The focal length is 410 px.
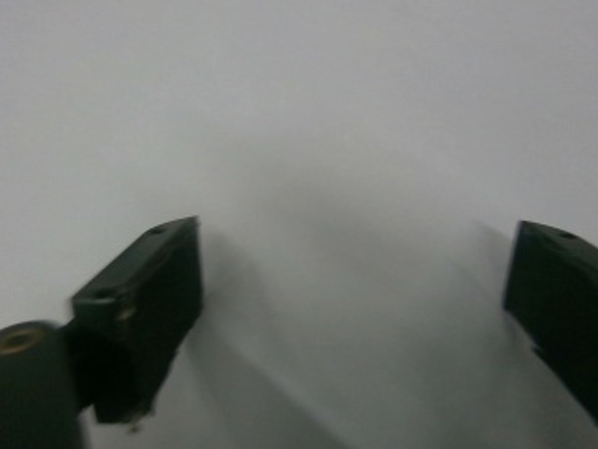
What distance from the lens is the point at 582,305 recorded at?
0.232 feet

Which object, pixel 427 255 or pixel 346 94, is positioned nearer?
pixel 427 255

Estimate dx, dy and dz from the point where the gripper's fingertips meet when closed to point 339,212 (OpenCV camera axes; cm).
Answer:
(0.0, -1.0, 1.6)

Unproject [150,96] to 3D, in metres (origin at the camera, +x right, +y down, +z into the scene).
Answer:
(-0.054, -0.047, 0.150)

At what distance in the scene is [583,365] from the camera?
0.07 meters

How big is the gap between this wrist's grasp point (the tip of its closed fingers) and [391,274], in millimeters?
18

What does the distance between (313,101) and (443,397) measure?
10.6 centimetres

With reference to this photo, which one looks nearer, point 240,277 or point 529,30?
point 240,277

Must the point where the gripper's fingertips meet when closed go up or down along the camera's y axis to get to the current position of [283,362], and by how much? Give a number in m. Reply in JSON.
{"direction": "down", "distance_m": 0.030}

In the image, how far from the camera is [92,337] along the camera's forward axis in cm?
6.5

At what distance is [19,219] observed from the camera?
0.13m

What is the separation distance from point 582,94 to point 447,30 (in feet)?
0.19

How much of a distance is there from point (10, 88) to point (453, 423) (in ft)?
0.60

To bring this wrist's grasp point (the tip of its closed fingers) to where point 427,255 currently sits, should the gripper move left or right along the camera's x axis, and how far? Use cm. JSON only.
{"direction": "right", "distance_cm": 2.6}

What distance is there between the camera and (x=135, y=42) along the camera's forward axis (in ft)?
0.53

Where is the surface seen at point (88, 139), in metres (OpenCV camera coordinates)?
(-0.072, -0.029, 0.142)

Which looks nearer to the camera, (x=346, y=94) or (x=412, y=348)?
(x=412, y=348)

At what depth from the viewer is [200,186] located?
0.438 feet

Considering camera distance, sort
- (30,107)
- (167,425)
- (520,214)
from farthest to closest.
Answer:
(30,107) → (520,214) → (167,425)

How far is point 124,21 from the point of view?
0.549ft

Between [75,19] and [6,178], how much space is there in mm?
75

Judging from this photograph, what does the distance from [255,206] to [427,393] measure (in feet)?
0.24

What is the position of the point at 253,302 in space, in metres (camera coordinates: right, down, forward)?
(-0.013, 0.022, 0.116)

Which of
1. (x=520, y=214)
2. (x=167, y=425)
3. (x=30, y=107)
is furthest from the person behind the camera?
(x=30, y=107)

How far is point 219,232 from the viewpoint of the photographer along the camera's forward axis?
126mm

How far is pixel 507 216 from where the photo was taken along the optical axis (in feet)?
0.42

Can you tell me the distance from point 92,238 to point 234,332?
0.05 m
